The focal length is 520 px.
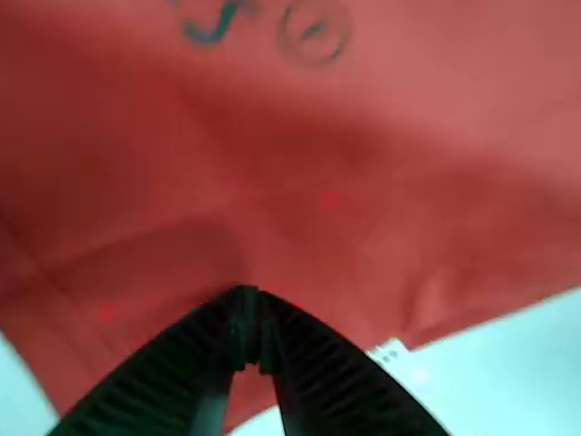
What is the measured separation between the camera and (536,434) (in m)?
0.168

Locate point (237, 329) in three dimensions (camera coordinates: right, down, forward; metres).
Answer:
(-0.012, 0.025, 0.115)

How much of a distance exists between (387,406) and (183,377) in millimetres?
38

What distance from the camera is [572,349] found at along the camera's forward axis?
0.500 ft

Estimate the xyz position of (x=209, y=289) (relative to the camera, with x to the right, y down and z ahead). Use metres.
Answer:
(-0.021, 0.018, 0.135)

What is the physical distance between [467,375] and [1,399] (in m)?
0.133

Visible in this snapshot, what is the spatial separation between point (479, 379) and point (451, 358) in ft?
0.040

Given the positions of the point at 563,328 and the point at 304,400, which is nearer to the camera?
the point at 304,400

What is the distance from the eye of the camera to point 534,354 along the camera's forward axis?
15.3 centimetres

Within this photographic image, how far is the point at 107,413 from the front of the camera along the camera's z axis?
0.087 m

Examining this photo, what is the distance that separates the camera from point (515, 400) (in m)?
0.160

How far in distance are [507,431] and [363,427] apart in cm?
10.5

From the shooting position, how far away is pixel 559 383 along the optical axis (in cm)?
15.8

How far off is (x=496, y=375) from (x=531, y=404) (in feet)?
0.059

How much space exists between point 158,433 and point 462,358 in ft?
0.325

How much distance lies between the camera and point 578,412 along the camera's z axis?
0.539 ft

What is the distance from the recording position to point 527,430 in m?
0.167

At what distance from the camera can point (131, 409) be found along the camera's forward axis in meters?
0.088

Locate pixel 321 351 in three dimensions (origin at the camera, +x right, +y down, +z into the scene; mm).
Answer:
(6, 27, 106)
